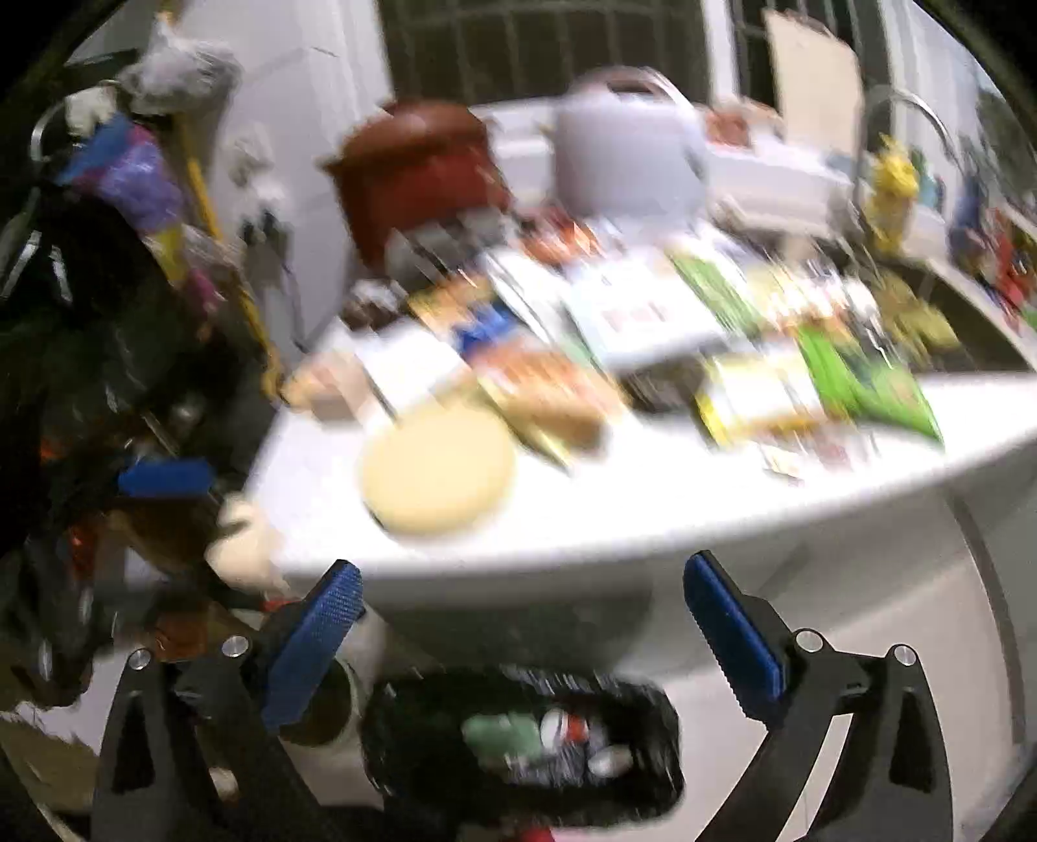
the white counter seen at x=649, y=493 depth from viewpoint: 0.200 m
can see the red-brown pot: true
